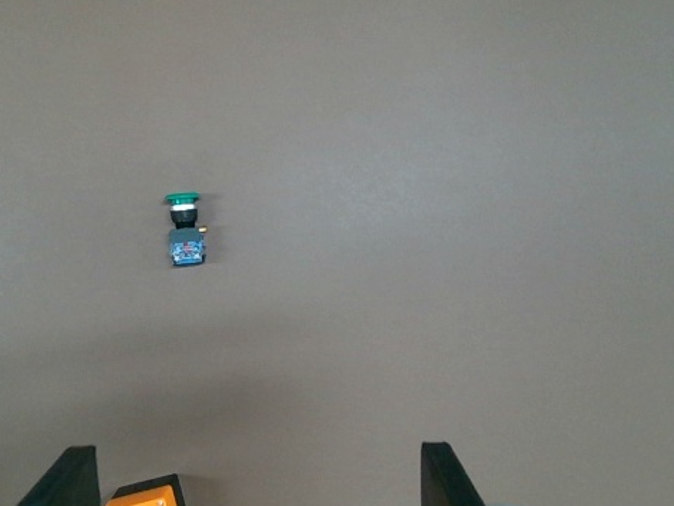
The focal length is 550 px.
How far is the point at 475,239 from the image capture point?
636mm

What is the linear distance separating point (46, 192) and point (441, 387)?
50.1 cm

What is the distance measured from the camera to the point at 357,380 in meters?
0.63

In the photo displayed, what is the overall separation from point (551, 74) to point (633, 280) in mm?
253

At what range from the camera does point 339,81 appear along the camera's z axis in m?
0.62

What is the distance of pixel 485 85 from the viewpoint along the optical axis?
632 millimetres

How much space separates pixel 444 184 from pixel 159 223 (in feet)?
1.06

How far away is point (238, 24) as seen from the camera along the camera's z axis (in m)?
0.61

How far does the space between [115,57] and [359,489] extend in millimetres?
564

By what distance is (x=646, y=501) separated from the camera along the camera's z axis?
2.158 ft

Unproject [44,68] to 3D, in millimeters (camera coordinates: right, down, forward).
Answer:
(-330, -208, 595)

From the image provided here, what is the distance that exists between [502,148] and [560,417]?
12.39 inches

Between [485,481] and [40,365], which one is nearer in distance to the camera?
[40,365]

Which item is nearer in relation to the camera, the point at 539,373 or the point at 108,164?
the point at 108,164

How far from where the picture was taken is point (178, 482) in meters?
0.61

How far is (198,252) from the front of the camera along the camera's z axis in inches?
23.05

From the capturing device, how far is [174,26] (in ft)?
1.98

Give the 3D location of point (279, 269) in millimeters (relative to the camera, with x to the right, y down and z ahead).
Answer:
(-66, 19, 620)

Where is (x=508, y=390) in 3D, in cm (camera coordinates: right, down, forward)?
(19.5, 15.7, 64.3)

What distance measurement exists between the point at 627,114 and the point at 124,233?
1.923 ft

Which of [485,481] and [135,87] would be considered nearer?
[135,87]
